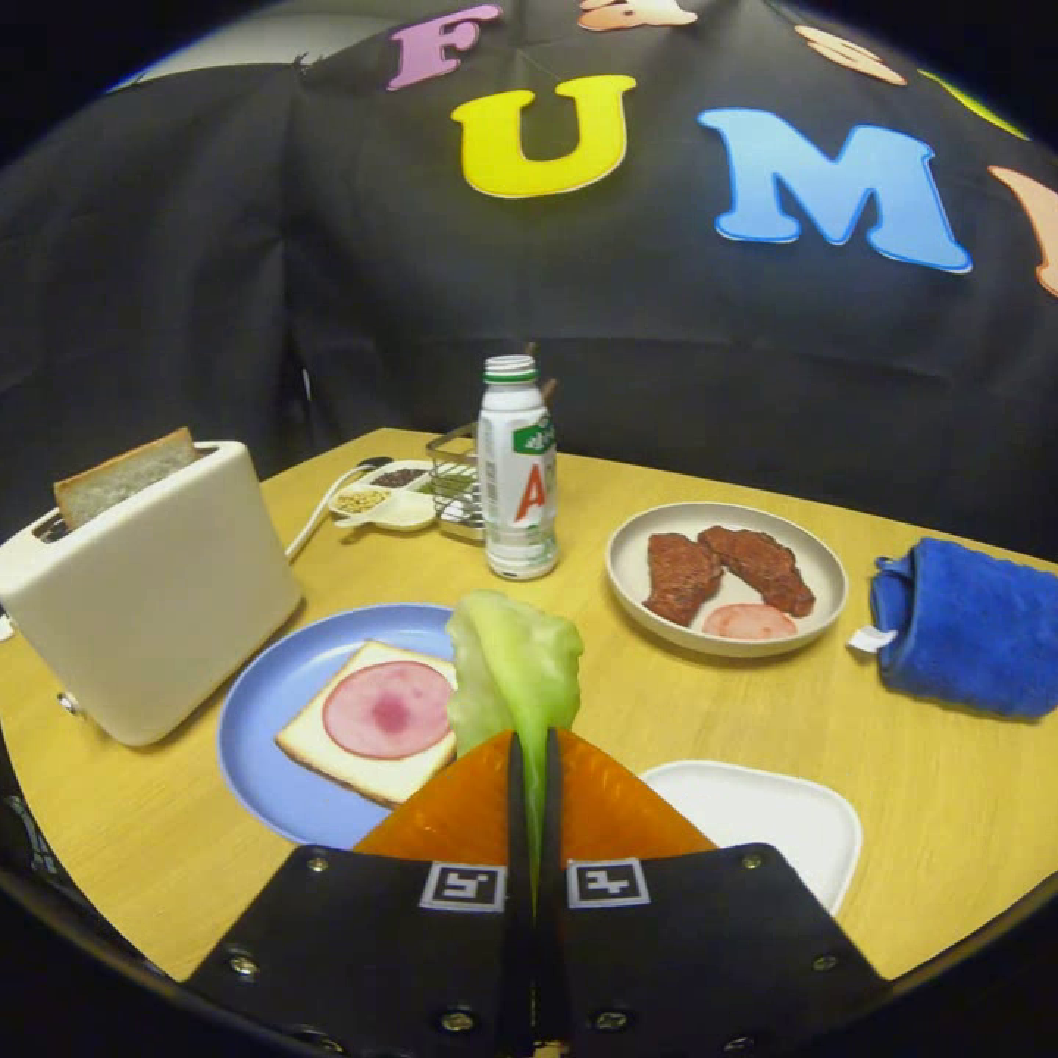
**Question:** Tell me the move, in the camera's own directions (left/right, up/down, forward/back), that brings the blue plate seen at 268,706 to where the white tray seen at 767,816 is.
**Answer:** right 298 millimeters, down 43 millimeters, back 73 millimeters

**Question:** Ignoring left and right, is the white tray seen at 767,816 up or down from the small seed dish seen at 382,503 in the picture?
**Answer:** down

**Question:** Is the blue plate seen at 268,706 sitting left or right of the beige plate seen at 726,576 in the photo?
**Answer:** left

**Question:** To bring the beige plate seen at 726,576 to the cream toaster, is the motion to the right or to the left in the image?
**Answer:** left

**Question:** Hey, can you tell me whether the cream toaster is closer to the camera or farther from it than the small seed dish seen at 382,503?
**Answer:** closer

**Question:** For the cream toaster, the stationary target, which direction must the small seed dish seen at 382,503 be moved horizontally in the image?
**Answer:** left

**Question:** Does the white bottle come in wider than 130 millimeters?
**Answer:** no

**Question:** Compared with the beige plate seen at 726,576, is the white tray seen at 767,816 farther from the camera or closer to it?
**Answer:** closer

